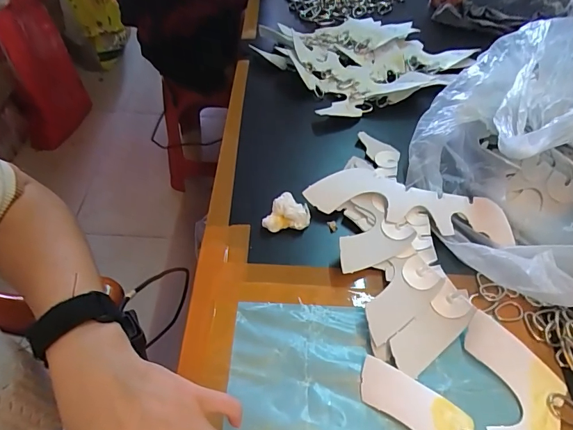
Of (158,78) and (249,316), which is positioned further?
(158,78)

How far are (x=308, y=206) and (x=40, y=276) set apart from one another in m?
0.257

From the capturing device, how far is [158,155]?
146.8cm

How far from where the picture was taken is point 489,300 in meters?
0.388

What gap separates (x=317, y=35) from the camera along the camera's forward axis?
24.53 inches

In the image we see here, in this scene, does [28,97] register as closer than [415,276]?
No

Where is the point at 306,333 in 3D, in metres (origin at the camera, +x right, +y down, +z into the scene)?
(0.018, 0.108, 0.364)

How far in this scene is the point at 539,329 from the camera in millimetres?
374

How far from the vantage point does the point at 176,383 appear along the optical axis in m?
0.286

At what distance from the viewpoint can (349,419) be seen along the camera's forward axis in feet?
1.055

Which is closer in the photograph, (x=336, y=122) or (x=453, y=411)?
(x=453, y=411)

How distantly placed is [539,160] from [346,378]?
325 millimetres

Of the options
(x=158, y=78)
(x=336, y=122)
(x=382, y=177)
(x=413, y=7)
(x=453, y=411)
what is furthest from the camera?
(x=158, y=78)

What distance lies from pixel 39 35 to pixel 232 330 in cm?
139.1

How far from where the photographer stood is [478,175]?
0.464 m

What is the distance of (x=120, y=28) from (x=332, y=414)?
5.881 feet

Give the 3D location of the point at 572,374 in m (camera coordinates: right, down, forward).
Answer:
(0.250, 0.139, 0.350)

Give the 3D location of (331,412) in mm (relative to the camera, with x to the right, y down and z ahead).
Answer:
(36, 160, 324)

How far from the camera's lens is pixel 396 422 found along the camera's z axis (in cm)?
32.1

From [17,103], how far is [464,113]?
1.435 meters

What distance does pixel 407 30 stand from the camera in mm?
647

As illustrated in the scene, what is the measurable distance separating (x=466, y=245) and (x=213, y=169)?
0.979 meters

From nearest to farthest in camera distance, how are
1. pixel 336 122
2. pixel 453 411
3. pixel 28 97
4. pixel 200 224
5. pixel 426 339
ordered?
pixel 453 411 < pixel 426 339 < pixel 336 122 < pixel 200 224 < pixel 28 97
